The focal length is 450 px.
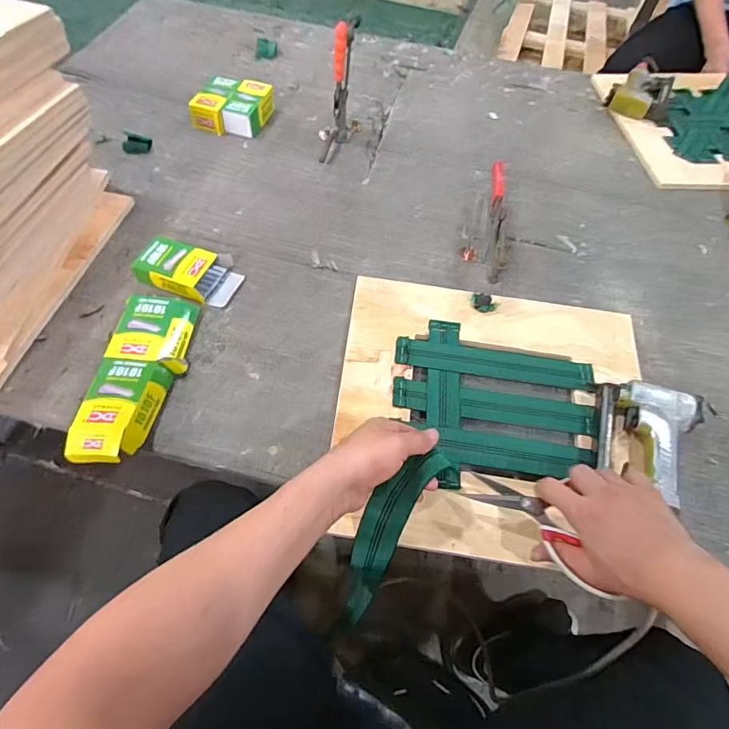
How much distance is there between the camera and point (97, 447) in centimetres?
54.9

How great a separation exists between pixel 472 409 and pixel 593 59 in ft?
7.461

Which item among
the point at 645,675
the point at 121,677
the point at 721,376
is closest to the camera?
the point at 121,677

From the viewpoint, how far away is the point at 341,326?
27.82 inches

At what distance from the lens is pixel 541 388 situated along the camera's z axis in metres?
0.665

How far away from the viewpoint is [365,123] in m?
0.983

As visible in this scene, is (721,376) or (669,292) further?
(669,292)

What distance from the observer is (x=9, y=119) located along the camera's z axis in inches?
22.45

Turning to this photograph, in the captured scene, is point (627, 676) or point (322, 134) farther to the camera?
point (322, 134)

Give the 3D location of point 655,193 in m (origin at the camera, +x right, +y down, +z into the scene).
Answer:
(0.591, -0.347, 0.922)

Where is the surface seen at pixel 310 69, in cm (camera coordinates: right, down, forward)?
(-13.2, -71.9, 110.7)

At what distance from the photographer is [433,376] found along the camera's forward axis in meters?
0.652

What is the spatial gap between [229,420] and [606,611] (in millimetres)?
896

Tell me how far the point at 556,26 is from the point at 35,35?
7.714 ft

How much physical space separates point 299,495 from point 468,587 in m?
0.744

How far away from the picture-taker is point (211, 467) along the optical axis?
1.892 feet

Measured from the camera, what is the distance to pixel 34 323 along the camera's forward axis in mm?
652

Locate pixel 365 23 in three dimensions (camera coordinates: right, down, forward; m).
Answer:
(0.006, -1.741, 2.315)

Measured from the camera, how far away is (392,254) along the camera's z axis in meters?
0.790

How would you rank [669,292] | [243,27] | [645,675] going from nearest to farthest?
[645,675]
[669,292]
[243,27]

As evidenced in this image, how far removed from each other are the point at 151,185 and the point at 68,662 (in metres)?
0.810

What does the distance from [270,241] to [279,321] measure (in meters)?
0.169
